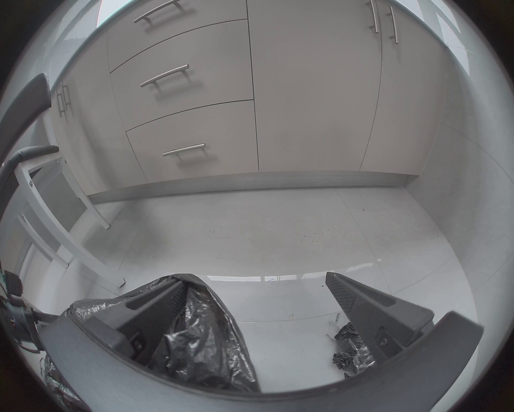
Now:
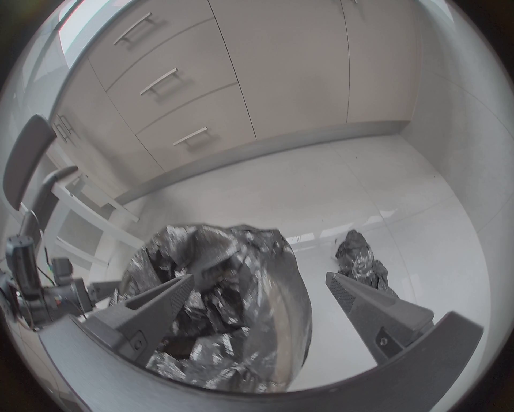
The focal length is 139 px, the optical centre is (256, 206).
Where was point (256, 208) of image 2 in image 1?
[243, 254]
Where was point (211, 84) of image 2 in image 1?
[222, 94]
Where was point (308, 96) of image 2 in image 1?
[327, 135]
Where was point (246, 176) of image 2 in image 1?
[238, 210]
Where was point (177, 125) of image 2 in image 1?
[172, 132]
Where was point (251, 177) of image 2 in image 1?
[243, 213]
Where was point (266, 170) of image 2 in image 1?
[262, 208]
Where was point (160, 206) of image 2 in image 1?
[134, 219]
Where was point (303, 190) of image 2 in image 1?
[303, 241]
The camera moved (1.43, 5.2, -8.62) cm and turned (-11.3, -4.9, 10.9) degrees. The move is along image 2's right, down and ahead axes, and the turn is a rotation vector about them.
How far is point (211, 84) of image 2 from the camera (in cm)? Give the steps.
In image 1: (222, 94)
Lens distortion: too large to triangulate
Estimated depth: about 33.2 cm
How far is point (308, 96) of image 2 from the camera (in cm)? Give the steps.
In image 1: (327, 135)
Lens distortion: too large to triangulate
Estimated depth: about 37.9 cm
